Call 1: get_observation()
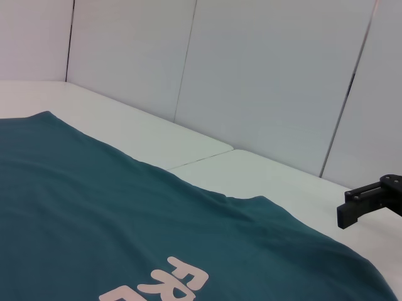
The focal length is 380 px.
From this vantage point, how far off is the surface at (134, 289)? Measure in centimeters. Approx. 34.1 cm
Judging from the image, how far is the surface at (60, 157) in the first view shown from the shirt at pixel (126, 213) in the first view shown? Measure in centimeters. Approx. 18.4 cm
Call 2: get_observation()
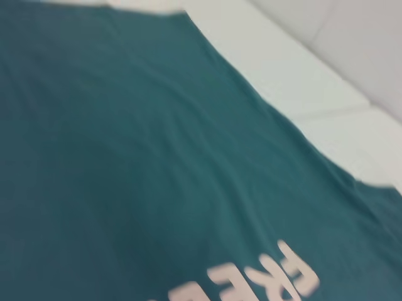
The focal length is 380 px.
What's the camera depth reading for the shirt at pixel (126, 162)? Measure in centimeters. Approx. 37.7 cm
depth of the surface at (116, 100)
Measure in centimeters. Approx. 44.7 cm
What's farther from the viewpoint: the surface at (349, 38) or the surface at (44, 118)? The surface at (349, 38)
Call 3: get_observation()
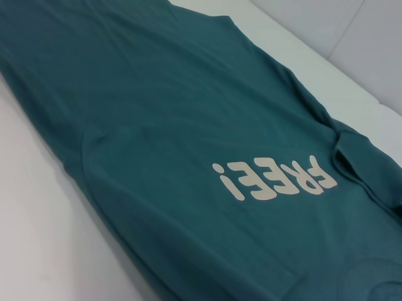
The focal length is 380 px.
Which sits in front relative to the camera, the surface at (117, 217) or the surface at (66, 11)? The surface at (117, 217)
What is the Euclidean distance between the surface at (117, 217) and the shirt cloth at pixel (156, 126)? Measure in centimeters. Approx. 14.2 cm
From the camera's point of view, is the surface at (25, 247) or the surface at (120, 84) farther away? The surface at (120, 84)
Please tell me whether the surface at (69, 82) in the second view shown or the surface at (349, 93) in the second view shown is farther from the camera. The surface at (349, 93) in the second view shown
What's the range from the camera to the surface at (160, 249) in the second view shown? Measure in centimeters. Approx. 31.6 cm
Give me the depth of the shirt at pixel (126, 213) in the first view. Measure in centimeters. Approx. 46.8 cm
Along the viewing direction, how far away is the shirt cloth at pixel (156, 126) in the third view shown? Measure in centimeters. Approx. 38.2 cm
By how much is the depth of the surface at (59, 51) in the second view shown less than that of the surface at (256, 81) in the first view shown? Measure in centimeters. 37.3 cm
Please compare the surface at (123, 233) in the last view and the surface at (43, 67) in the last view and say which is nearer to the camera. The surface at (123, 233) in the last view
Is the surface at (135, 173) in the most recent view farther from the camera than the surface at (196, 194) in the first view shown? No
